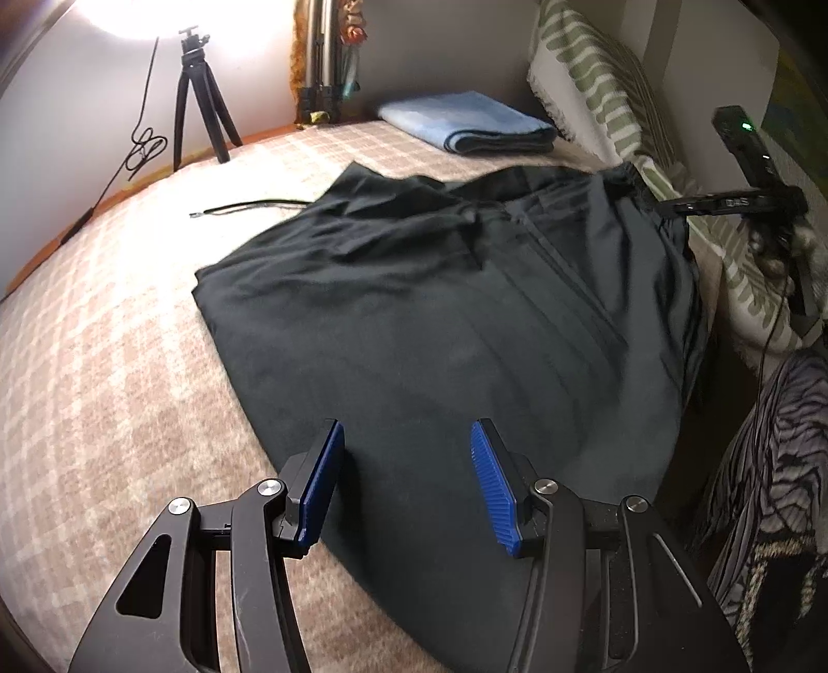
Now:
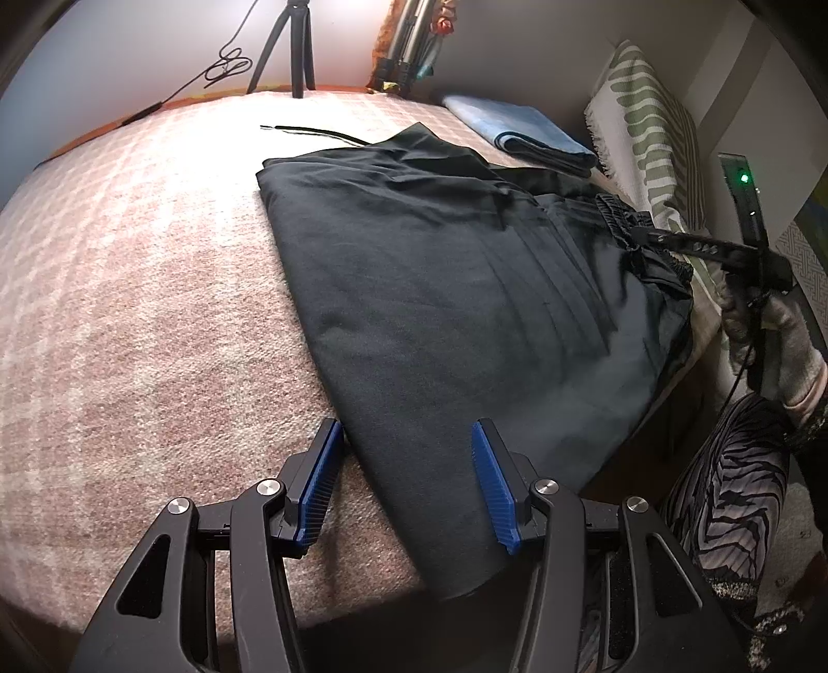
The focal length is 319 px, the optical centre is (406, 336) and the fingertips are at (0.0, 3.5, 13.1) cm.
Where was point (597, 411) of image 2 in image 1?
[622, 473]
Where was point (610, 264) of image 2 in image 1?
[607, 263]
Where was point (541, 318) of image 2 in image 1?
[544, 377]
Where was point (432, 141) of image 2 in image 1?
[373, 181]
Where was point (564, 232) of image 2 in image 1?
[546, 244]
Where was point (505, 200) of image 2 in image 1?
[474, 228]
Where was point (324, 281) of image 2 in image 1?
[291, 431]
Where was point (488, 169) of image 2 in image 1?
[445, 194]
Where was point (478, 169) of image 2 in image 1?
[434, 198]
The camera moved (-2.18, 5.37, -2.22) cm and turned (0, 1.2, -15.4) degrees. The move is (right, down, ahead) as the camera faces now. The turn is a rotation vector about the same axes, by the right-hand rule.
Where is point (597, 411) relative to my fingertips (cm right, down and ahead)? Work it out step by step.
In image 1: (622, 473)
Lens distortion: too large to triangulate
Depth by eye ≈ 15.5 cm
Right of the camera ≈ 10.9 cm
Down from the camera ≈ 4.3 cm
Offset = (right, down, depth) − fingertips = (10.9, 4.3, 15.5) − (0.0, 3.5, 13.1) = (10.9, 0.8, 2.4) cm
Is that point where the fingertips would close? no
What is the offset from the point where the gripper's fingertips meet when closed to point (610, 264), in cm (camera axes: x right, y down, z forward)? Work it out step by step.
In image 1: (607, 263)
Lens distortion: too large to triangulate
Depth by eye ≈ 25.0 cm
Right of the camera ≈ 19.1 cm
Down from the camera ≈ -6.7 cm
Offset = (right, down, depth) − fingertips = (19.1, -6.7, 25.0) − (0.0, 3.5, 13.1) = (19.1, -10.2, 11.9) cm
Is that point where the fingertips would close? no
